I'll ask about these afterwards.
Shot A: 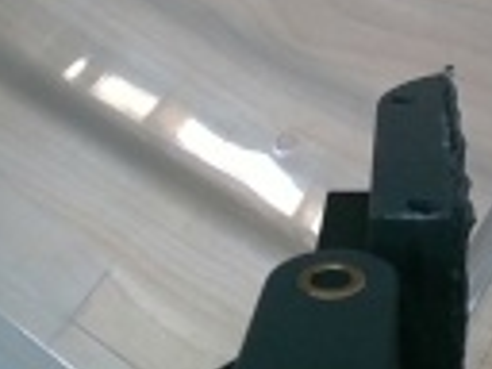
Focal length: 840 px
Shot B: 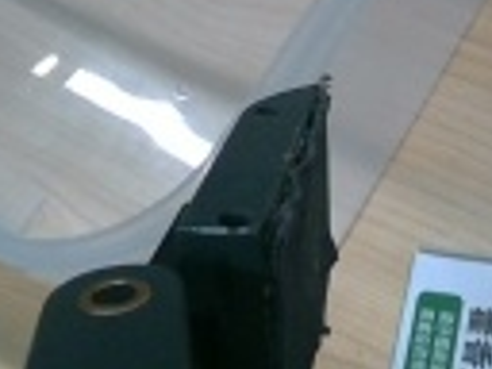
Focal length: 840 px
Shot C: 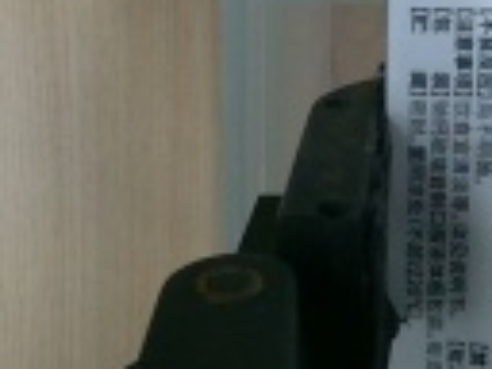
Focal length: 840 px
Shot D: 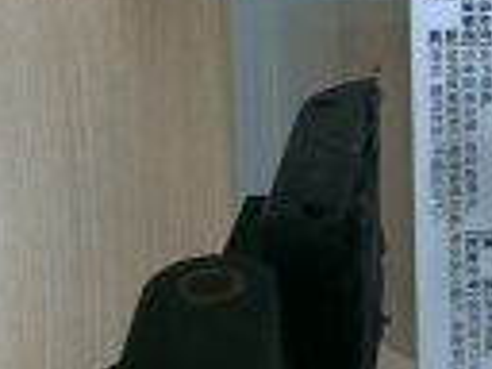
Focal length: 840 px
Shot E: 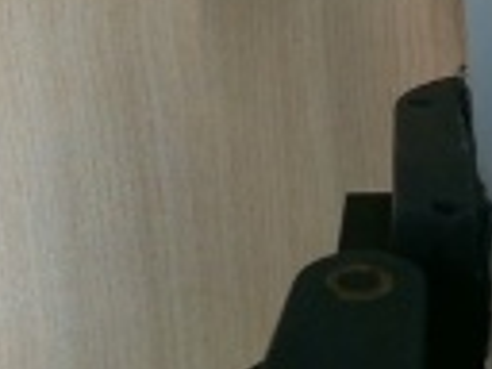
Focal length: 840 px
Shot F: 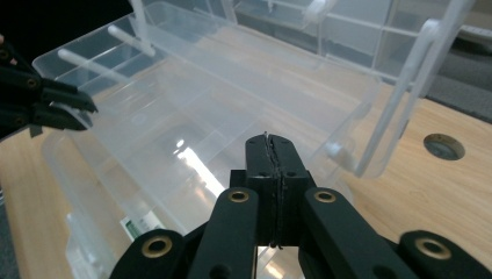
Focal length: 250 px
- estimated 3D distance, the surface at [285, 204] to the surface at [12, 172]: 51.5 cm
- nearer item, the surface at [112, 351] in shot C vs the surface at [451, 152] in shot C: the surface at [451, 152] in shot C
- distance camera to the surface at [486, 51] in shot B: 26.8 cm
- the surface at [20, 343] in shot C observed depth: 25.0 cm
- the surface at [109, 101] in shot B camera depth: 29.7 cm
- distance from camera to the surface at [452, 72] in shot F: 136.1 cm
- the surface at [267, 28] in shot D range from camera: 22.0 cm
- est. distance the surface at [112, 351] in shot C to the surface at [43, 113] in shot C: 6.7 cm
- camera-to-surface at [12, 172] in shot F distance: 41.0 cm
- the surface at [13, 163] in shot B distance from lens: 29.7 cm
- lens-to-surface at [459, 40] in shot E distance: 17.0 cm
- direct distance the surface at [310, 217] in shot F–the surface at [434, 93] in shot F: 155.8 cm
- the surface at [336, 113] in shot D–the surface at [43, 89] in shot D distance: 15.0 cm
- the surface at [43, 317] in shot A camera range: 23.2 cm
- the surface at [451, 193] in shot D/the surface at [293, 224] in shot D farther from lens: the surface at [451, 193] in shot D
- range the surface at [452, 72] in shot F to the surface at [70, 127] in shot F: 175.1 cm
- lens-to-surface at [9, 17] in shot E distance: 18.7 cm
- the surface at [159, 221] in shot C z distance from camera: 23.6 cm
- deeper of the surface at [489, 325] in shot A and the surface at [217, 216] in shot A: the surface at [217, 216] in shot A
